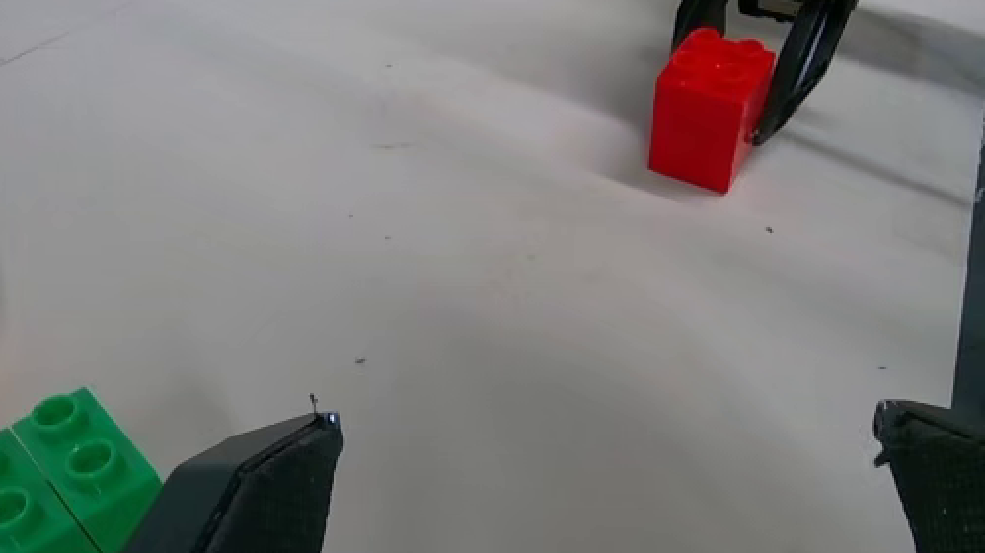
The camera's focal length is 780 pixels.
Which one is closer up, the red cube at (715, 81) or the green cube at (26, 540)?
The green cube.

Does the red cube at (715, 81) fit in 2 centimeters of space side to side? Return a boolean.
False

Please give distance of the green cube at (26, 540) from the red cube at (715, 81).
9.0 inches.

